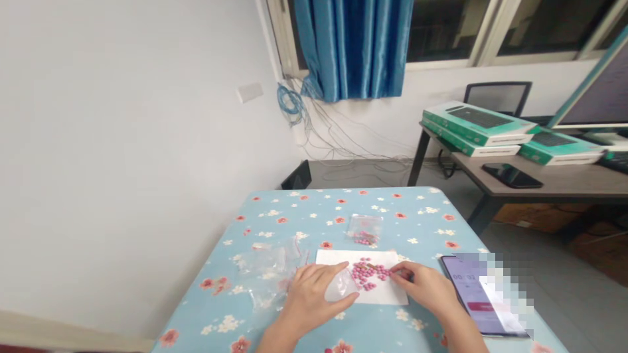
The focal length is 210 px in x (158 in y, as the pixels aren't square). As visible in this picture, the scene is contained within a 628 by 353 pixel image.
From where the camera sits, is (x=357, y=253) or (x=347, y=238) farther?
(x=347, y=238)

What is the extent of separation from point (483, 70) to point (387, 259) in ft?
7.136

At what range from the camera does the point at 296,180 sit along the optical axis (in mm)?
1473

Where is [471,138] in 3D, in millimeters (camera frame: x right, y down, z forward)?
(556, -177, 725)

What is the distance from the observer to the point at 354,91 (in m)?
1.729

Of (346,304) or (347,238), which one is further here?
(347,238)

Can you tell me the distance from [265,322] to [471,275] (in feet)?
1.226

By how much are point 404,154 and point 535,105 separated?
1.037 meters

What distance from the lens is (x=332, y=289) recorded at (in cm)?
33.0

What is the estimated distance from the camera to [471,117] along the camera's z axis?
2.674ft

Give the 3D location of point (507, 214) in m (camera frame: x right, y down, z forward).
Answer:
(1.193, 0.309, 1.188)

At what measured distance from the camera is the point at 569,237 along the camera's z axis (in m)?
0.975

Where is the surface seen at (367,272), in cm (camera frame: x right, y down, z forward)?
(10.4, 24.6, 38.0)

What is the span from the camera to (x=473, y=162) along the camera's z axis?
0.650 metres

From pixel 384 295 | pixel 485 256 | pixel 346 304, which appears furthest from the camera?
pixel 485 256

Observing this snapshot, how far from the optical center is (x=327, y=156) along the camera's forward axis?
2.285 metres

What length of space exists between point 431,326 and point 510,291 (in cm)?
15.5

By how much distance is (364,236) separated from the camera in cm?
46.0

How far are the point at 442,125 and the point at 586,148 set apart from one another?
1.464 feet

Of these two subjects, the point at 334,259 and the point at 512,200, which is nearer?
the point at 334,259

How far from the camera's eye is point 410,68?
169.7cm

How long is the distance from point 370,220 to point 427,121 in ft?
2.764

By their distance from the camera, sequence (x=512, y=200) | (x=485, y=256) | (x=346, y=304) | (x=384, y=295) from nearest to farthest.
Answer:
(x=346, y=304)
(x=384, y=295)
(x=485, y=256)
(x=512, y=200)
